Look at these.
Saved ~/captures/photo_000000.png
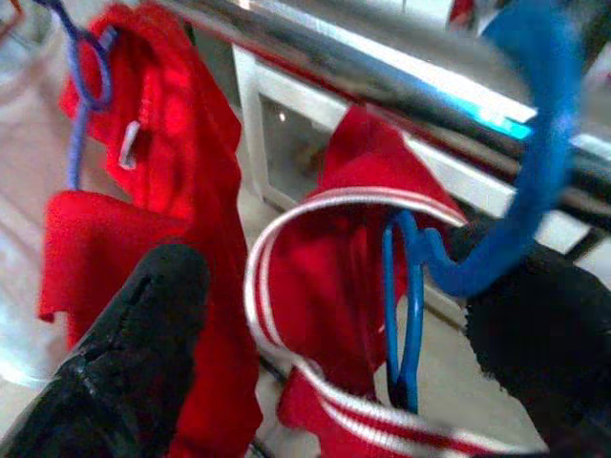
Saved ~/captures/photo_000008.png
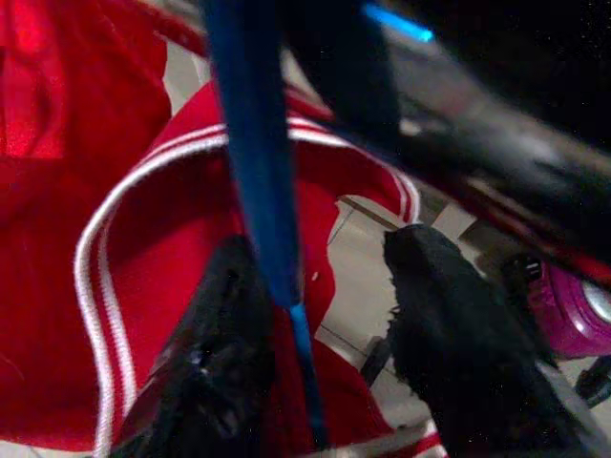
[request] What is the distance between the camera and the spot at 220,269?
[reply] Approx. 7.6 centimeters.
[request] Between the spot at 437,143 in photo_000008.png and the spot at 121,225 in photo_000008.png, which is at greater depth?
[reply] The spot at 121,225 in photo_000008.png.
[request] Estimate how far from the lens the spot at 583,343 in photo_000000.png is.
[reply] Approx. 6.4 centimeters.
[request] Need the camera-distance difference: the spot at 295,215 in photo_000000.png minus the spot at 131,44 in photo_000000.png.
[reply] Approx. -11.3 centimeters.
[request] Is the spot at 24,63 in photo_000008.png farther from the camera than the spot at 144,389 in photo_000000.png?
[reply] Yes.
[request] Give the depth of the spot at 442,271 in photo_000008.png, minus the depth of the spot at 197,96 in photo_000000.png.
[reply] -20.5 centimeters.
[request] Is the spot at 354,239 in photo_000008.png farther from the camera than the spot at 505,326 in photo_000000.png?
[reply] Yes.
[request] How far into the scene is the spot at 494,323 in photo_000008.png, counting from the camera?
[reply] Approx. 6.2 centimeters.
